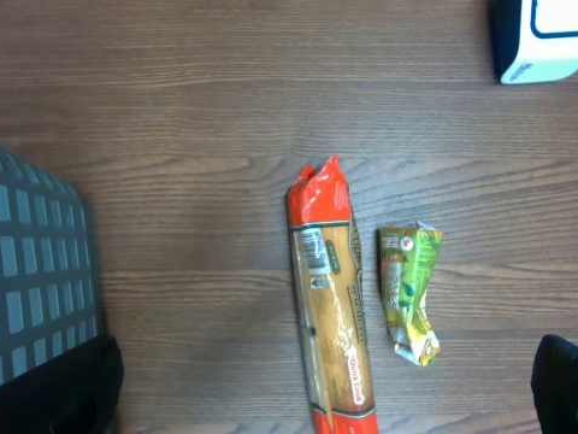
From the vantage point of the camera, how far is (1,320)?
0.247m

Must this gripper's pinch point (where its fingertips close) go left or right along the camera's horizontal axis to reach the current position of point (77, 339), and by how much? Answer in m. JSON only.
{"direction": "left", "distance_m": 0.183}

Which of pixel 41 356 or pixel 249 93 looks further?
pixel 249 93

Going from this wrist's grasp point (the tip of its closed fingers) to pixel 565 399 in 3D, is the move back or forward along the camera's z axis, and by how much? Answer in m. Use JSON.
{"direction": "back", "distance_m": 0.022}

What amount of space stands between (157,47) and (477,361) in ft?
1.637

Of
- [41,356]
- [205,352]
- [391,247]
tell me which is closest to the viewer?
[41,356]

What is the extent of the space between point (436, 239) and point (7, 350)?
0.343 m

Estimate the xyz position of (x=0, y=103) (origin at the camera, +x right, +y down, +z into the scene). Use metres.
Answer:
(-0.309, -0.123, 0.446)

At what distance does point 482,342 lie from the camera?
417 millimetres

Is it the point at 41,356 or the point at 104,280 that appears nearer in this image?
the point at 41,356

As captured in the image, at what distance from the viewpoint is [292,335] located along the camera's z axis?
422 mm

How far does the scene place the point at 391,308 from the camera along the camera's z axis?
0.380 metres

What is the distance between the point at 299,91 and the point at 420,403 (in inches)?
14.59

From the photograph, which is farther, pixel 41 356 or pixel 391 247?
pixel 391 247

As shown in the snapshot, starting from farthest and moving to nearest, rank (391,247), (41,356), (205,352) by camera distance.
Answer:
(205,352)
(391,247)
(41,356)

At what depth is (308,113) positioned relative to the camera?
44.0 centimetres

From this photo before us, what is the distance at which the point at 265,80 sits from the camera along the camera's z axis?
0.443m

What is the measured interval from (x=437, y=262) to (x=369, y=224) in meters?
0.088

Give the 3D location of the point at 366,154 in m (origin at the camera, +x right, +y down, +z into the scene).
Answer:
(0.088, -0.070, 0.435)

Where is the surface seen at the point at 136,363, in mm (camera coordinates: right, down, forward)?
(-159, 154, 422)

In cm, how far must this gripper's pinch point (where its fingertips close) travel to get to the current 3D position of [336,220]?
28.5

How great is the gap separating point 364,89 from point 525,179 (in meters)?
0.214

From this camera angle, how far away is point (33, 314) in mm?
280

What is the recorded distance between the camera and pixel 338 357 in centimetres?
37.3

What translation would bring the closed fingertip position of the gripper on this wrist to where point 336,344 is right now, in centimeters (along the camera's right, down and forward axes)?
(3.9, 8.8, 27.8)

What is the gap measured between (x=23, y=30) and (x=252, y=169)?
29.3 centimetres

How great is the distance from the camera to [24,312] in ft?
0.890
